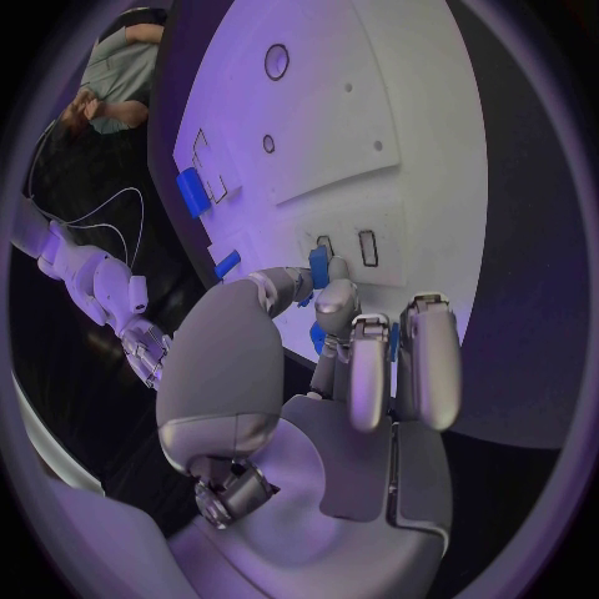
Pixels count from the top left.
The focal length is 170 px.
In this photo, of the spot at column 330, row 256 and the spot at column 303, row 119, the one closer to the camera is the spot at column 303, row 119.
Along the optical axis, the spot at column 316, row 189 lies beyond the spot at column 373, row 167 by 3.9 cm.
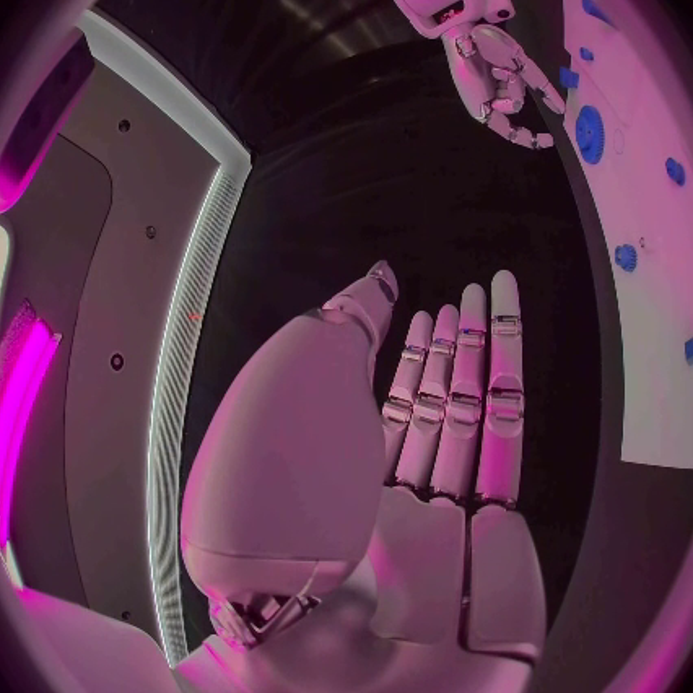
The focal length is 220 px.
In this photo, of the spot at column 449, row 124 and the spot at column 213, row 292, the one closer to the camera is the spot at column 449, row 124.
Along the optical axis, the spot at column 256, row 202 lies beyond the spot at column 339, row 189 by 30.7 cm.
